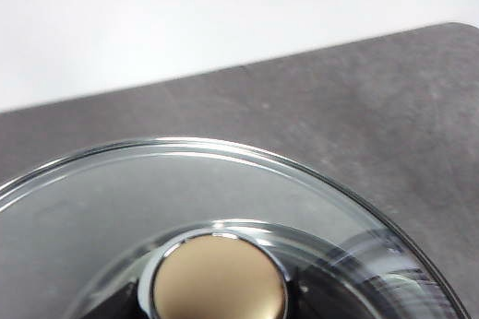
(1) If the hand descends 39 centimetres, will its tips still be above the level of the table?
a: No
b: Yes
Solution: a
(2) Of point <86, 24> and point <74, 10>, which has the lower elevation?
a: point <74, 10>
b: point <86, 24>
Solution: b
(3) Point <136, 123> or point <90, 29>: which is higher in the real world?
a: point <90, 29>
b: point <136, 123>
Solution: a
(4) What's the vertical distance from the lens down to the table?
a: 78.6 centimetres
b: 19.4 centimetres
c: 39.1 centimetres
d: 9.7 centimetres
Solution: c
